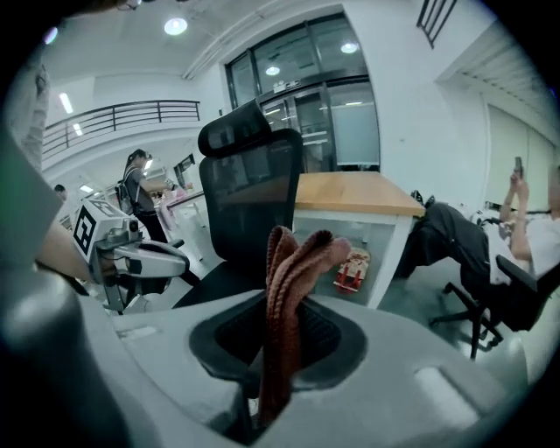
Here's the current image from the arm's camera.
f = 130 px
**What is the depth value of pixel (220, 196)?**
I'd estimate 55.0 cm.

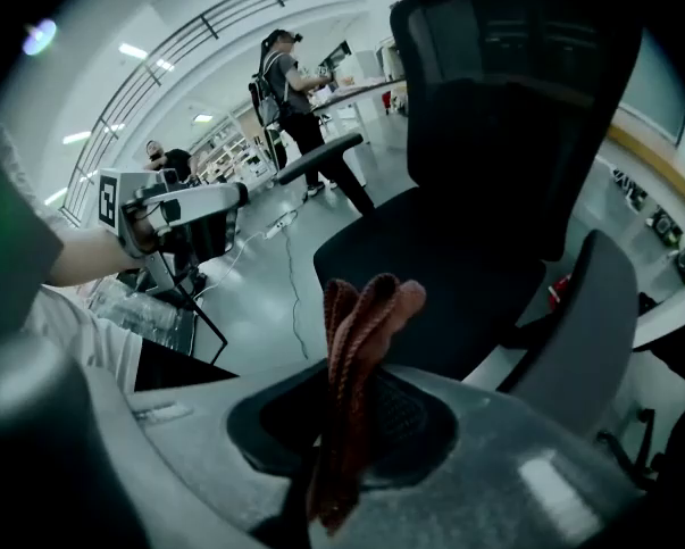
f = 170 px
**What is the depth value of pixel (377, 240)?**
I'd estimate 46.8 cm.

